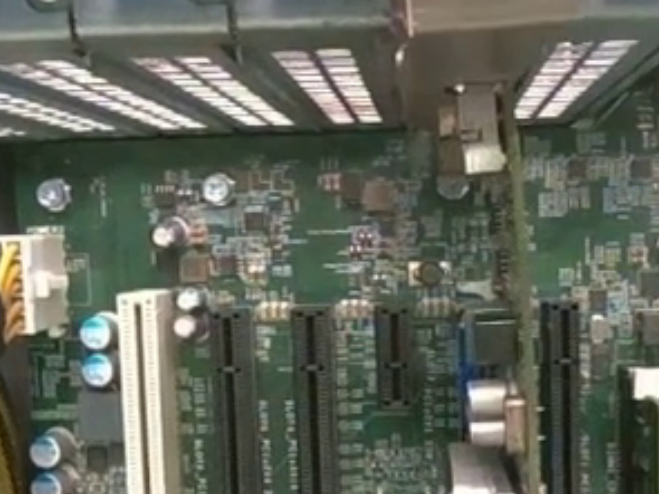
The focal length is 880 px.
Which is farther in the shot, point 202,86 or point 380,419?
point 380,419

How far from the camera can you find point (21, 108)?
0.579 feet

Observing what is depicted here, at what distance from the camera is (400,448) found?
219 millimetres

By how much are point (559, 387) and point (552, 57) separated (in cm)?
10.2

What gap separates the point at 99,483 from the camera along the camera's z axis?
228mm

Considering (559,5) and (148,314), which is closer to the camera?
(559,5)

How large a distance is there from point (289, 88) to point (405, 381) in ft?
0.276

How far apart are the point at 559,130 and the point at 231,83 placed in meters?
0.096

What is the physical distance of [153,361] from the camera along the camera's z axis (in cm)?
21.5

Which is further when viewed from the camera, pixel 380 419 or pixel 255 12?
pixel 380 419

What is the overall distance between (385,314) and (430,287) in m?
0.014

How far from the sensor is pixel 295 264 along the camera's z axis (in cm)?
22.2

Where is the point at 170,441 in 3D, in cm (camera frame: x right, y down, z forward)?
(-3.9, 4.8, 22.0)

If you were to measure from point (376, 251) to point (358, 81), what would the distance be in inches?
2.89

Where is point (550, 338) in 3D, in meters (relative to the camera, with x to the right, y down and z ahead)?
(0.054, 0.022, 0.208)

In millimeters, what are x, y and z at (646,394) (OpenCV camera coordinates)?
(72, 34, 193)

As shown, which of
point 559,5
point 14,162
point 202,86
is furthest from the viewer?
point 14,162

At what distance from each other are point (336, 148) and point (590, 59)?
0.093 metres

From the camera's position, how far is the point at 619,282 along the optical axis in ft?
0.697

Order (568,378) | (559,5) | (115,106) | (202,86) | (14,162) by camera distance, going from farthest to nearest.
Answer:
(14,162) → (568,378) → (115,106) → (202,86) → (559,5)

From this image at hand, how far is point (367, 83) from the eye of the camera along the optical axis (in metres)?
0.156

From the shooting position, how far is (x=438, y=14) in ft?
0.369

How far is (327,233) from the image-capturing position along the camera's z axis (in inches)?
8.71
